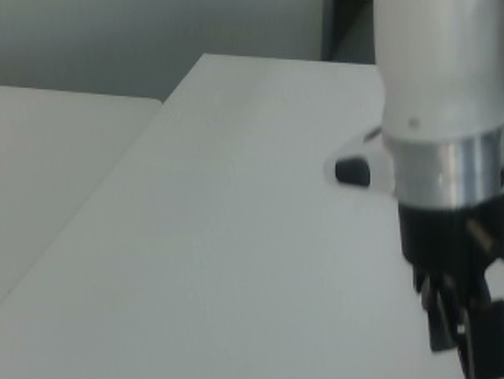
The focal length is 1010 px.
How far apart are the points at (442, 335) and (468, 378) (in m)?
0.095
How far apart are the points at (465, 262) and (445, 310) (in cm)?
4.6
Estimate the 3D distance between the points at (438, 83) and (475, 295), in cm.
15.9
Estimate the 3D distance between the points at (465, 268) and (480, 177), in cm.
7.1
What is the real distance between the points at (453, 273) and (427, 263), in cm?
2.0
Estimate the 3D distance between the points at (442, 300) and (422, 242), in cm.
5.3
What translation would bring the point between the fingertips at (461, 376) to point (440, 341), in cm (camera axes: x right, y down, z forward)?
-0.7, -2.7, 3.4
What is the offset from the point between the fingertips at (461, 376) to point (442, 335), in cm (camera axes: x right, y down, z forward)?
-0.7, -3.3, 3.1
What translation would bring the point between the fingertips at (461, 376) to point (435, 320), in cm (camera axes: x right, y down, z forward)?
-1.4, -4.5, 2.3
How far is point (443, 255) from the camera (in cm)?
70.8
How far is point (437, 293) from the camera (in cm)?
74.4
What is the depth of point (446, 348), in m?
0.838
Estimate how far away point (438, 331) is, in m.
0.829
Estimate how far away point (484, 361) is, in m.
0.725
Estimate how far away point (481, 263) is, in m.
0.709
